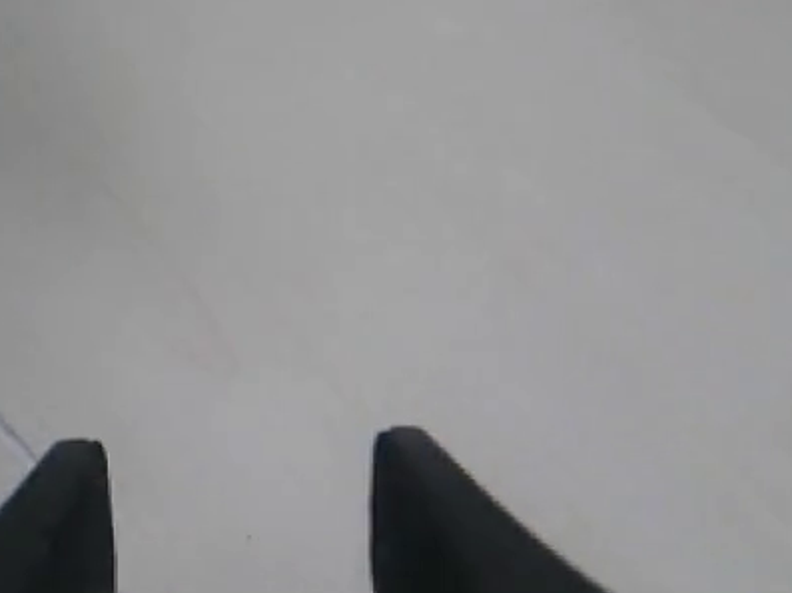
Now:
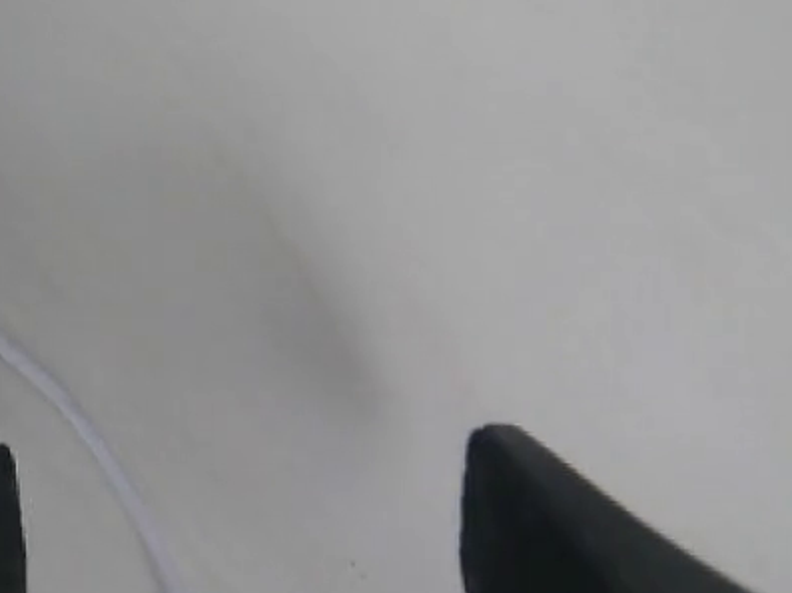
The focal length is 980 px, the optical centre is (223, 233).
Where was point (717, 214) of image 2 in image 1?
[540, 242]
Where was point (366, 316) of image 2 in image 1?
[258, 346]
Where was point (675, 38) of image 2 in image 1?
[504, 98]
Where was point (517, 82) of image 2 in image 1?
[377, 142]
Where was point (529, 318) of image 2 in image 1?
[391, 338]
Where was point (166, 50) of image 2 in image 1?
[85, 132]
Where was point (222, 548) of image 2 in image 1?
[147, 546]
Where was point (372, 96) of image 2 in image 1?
[257, 161]
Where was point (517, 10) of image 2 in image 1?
[375, 82]
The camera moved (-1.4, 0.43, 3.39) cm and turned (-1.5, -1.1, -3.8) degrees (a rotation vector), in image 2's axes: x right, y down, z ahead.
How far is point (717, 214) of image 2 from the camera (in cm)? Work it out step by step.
In image 1: (540, 242)
Lens distortion: small
Without the rotation = (540, 242) rotated by (1.5, 1.1, 3.8) degrees = (560, 238)
Shift in x = 560 - 717 = -157 px
Pixels from centre = 560 - 223 = 337 px
Depth = (focal length · move right - pixels from centre · move ahead) / shift = (980 · (-1.4) - 337 · 3.39) / (-157) = (-1372 - 1142.43) / (-157) = -2514.43 / (-157) = 16.0 cm
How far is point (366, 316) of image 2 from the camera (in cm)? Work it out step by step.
In image 1: (258, 346)
Lens distortion: small
Without the rotation = (258, 346) rotated by (1.5, 1.1, 3.8) degrees = (270, 323)
Shift in x = 270 - 366 = -96 px
Pixels from centre = 270 - 223 = 47 px
Depth = (focal length · move right - pixels from centre · move ahead) / shift = (980 · (-1.4) - 47 · 3.39) / (-96) = (-1372 - 159.33) / (-96) = -1531.33 / (-96) = 16.0 cm
